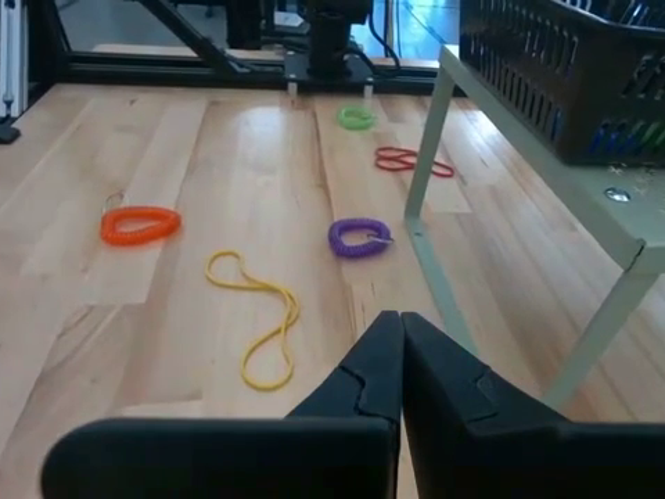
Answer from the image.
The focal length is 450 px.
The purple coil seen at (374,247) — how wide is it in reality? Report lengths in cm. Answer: 5.1 centimeters
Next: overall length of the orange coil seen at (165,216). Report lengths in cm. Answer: 6.0 centimeters
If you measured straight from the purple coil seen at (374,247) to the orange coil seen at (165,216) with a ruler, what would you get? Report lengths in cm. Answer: 17.6 centimeters
